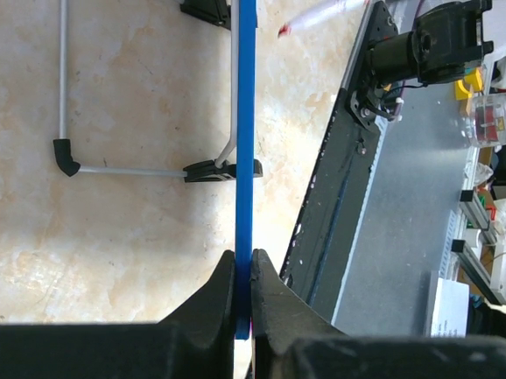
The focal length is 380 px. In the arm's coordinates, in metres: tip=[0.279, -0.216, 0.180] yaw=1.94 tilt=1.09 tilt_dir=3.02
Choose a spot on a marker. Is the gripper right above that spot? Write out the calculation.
Marker: at (312, 17)
Where the gripper would land: (89, 240)
Gap right in the picture ≈ 0.045 m
Gap up in the picture ≈ 0.114 m
Picture right, in the arm's axes = (cos(yaw), sin(yaw)) = (cos(1.94), sin(1.94)) = (-0.361, 0.933)
Picture up, in the arm's axes = (-sin(yaw), cos(yaw)) = (-0.933, -0.361)
Move = gap right × picture right + gap up × picture up = 0.045 × (-0.361, 0.933) + 0.114 × (-0.933, -0.361) = (-0.123, 0.001) m
Goal = tip + move = (0.279, -0.216) + (-0.123, 0.001) = (0.156, -0.215) m
Distance to move = √((-0.123)² + 0.001²) = 0.123 m
Lined up (within 0.02 m)? 0.123 ≥ 0.02, so no
